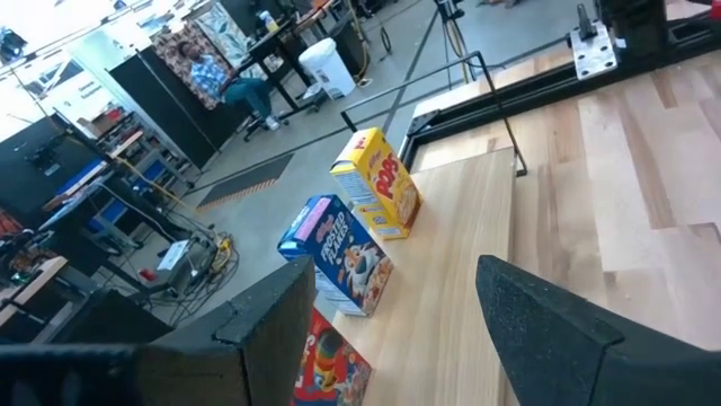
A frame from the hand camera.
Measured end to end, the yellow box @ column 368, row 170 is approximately 130 mm.
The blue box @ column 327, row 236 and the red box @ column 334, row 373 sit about 125 mm from each other.
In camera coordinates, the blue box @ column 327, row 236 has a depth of 360 mm.
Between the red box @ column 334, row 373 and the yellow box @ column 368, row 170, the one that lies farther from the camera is the yellow box.
